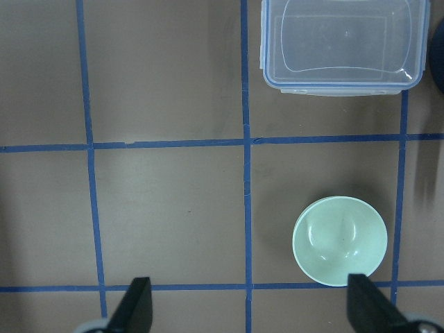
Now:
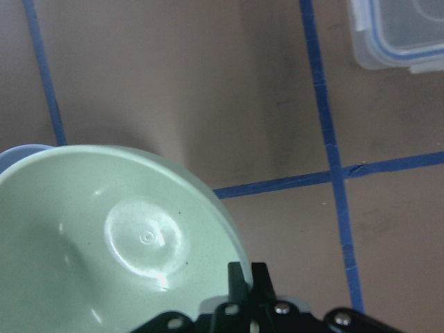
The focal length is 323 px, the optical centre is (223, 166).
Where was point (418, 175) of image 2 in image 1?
[288, 148]
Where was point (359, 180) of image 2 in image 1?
[258, 146]
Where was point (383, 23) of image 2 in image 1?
[269, 68]
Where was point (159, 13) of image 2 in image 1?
[161, 32]
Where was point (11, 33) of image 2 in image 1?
[64, 23]
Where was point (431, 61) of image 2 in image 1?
[288, 88]
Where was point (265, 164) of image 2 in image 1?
[209, 130]
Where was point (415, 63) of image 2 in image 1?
[282, 88]
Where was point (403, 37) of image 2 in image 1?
[277, 76]
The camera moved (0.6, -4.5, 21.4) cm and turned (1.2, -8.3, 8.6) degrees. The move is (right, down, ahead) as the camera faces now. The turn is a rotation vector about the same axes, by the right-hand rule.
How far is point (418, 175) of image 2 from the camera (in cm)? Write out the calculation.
Same point in image 1: (288, 148)
Lens distortion: small
With the camera's turn undone = (288, 148) rotated by (-1.2, 8.3, -8.6) degrees = (335, 141)
Parallax in x = 335 - 418 = -83 px
Pixels from centre = 335 - 223 = 112 px
Depth = (focal length · move right - pixels from centre · move ahead) / parallax = (323 · 0.6 - 112 · 21.4) / (-83) = (193.8 - 2396.8) / (-83) = -2203 / (-83) = 26.5 cm
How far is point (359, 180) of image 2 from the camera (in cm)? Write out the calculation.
Same point in image 1: (258, 146)
Lens distortion: small
With the camera's turn undone = (258, 146) rotated by (-1.2, 8.3, -8.6) degrees = (303, 144)
Parallax in x = 303 - 359 = -56 px
Pixels from centre = 303 - 223 = 80 px
Depth = (focal length · move right - pixels from centre · move ahead) / parallax = (323 · 0.6 - 80 · 21.4) / (-56) = (193.8 - 1712) / (-56) = -1518.2 / (-56) = 27.1 cm
